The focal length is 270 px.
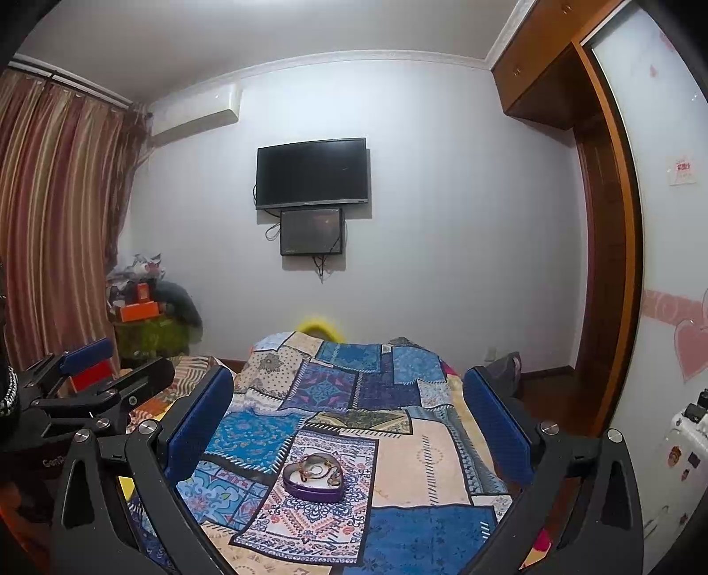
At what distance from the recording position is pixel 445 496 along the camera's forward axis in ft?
1.08

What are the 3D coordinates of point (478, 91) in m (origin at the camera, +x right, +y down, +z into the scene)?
(1.002, -1.508, 1.453)

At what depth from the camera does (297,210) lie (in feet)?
5.35

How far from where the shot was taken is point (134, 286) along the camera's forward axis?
4.621 feet

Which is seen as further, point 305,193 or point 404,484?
point 305,193

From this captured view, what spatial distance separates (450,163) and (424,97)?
0.55m

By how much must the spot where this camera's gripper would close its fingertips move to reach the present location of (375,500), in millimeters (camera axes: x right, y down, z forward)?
(47, 294, 212)

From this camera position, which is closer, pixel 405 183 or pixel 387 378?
pixel 387 378

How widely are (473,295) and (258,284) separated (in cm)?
144.0

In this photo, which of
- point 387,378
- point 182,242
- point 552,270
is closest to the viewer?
point 387,378

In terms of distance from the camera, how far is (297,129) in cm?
163.5

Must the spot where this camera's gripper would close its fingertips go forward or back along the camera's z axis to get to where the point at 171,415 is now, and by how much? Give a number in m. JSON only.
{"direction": "back", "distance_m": 0.045}

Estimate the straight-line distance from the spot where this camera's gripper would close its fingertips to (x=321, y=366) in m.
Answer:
0.85

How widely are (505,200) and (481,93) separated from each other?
87.8 centimetres

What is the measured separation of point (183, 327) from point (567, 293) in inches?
114.98

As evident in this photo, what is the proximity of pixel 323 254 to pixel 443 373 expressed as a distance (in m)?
1.05

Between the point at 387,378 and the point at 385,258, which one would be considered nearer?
the point at 387,378

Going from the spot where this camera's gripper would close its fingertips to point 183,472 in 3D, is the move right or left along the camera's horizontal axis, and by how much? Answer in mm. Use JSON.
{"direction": "left", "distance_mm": 62}

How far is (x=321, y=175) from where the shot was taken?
1588 mm

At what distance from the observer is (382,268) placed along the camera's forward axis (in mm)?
1702

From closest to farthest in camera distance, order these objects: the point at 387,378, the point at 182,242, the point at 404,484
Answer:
1. the point at 404,484
2. the point at 387,378
3. the point at 182,242

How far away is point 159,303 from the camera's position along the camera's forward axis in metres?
1.51

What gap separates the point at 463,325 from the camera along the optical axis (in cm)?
170.3

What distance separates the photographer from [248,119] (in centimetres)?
165.3

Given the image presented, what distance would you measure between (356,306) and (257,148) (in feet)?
4.30

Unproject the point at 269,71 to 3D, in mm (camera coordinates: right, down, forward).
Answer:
(-593, -1742, 1578)

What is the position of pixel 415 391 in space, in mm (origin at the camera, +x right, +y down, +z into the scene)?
(229, 322, 829)
